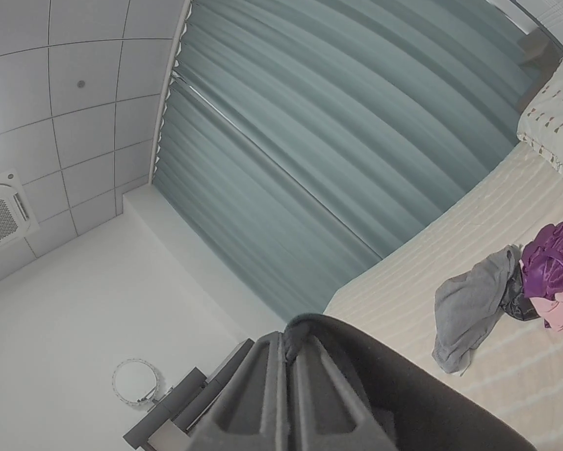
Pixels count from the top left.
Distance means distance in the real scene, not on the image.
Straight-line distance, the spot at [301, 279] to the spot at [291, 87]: 1.748 m.
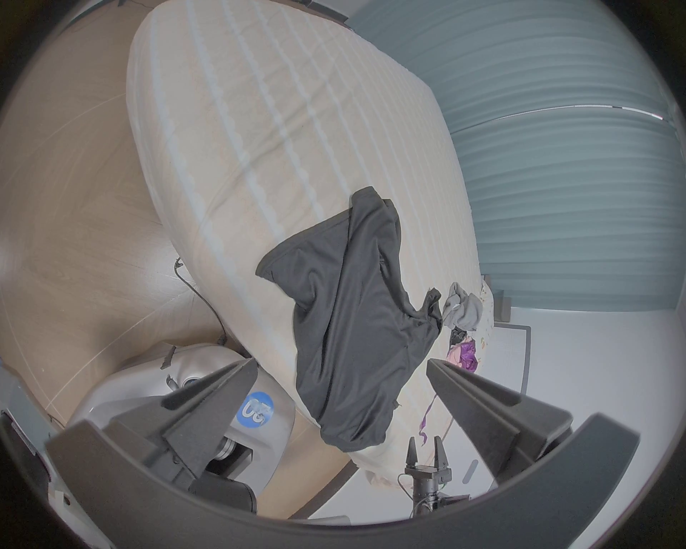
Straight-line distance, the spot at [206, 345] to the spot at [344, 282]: 0.346 m.
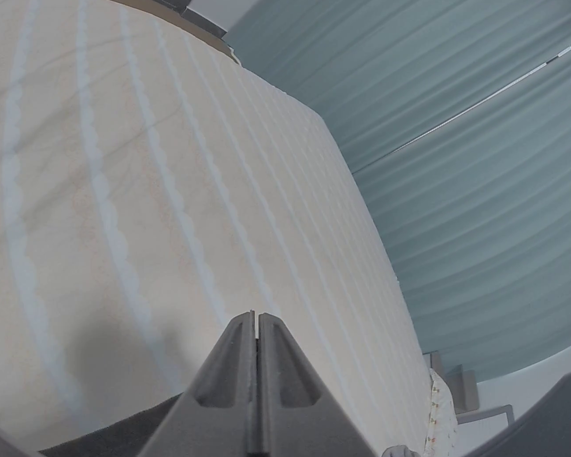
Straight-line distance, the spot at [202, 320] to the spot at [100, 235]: 0.121 m.
